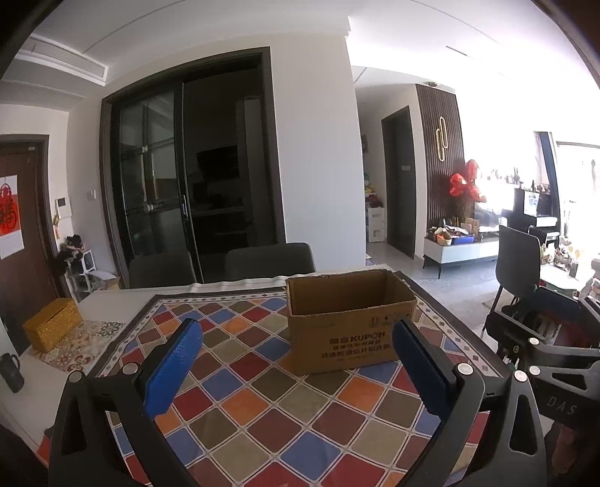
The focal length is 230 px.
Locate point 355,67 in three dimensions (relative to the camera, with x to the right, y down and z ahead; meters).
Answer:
(0.610, -1.974, 1.772)

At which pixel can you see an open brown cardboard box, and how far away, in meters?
(338, 322), 0.367 meters

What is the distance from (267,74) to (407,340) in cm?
178.4

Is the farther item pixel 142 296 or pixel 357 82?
pixel 357 82

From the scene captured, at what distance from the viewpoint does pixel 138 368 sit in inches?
2.56

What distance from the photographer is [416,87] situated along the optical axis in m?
1.95

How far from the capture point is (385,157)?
10.729 ft

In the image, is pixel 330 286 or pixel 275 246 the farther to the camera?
pixel 275 246

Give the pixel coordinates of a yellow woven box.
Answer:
[53, 324]

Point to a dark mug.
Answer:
[11, 371]

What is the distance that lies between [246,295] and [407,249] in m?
3.01

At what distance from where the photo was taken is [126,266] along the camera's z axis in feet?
5.55

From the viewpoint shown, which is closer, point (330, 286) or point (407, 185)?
point (330, 286)

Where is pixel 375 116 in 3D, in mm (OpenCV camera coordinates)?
(1305, -2308, 3195)

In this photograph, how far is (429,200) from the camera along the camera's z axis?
2.39m

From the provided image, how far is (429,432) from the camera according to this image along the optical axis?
0.771 feet

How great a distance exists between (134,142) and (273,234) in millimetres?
1471

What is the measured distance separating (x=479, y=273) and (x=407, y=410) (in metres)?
2.81

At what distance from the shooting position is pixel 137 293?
0.82 meters

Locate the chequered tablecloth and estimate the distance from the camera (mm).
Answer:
[263,397], 362 mm

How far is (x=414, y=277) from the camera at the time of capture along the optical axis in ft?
7.83
